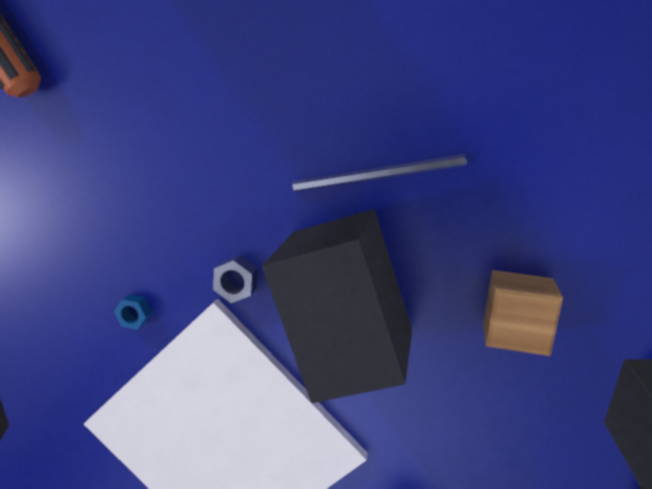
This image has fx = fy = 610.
- Estimate how far from the lens the cube located at [522, 313] is.
- Around 21.5 cm.
- Estimate how far from the lens the block located at [341, 308] is.
- Around 20.2 cm.
- Estimate how far from the lens the nut located at [227, 286] is.
- Around 25.4 cm.
- Estimate how far from the lens the point at [379, 303] is.
- Around 20.0 cm.
- Estimate how far from the lens the tile located at [223, 417] is.
- Around 27.1 cm.
- Estimate how far from the lens the point at [398, 334] is.
- Around 21.8 cm.
- Along the optical axis, what's the offset from the point at [454, 58] to the point at [39, 101]?
- The point at [39, 101] is 3.4 cm farther back.
- What's the depth to the point at [395, 413]?
- About 26.0 cm from the camera.
